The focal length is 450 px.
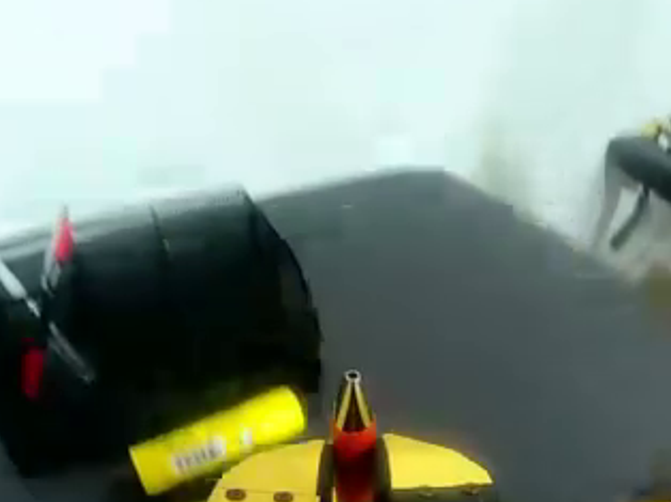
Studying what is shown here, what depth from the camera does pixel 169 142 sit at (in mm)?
462

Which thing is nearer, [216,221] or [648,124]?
[216,221]

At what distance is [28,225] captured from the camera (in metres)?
0.41

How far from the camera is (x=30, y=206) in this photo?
1.327 ft

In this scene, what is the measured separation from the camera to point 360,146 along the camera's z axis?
0.60 meters

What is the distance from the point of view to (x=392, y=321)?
38.6 centimetres

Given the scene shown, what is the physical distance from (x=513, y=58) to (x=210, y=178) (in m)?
0.52

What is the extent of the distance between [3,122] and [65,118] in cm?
6.8

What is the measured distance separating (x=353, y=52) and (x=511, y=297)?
1.124ft

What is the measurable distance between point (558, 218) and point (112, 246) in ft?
3.30

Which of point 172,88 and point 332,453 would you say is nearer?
point 332,453

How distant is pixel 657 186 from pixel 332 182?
2.863ft

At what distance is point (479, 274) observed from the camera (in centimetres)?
45.2

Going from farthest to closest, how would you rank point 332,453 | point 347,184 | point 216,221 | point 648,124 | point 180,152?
1. point 648,124
2. point 347,184
3. point 180,152
4. point 216,221
5. point 332,453

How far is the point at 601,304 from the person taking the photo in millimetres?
424

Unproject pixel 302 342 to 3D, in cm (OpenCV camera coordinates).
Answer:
(-2.2, 6.1, 29.4)

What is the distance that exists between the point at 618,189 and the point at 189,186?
3.590 feet

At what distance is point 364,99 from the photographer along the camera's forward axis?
56.5cm

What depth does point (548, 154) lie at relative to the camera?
0.85 m

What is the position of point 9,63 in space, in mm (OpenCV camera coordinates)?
(-311, -174, 318)

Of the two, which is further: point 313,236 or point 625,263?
point 625,263

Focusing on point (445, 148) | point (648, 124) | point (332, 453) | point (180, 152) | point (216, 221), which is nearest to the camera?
point (332, 453)

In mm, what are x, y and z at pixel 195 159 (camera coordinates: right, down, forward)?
(-160, -103, 489)
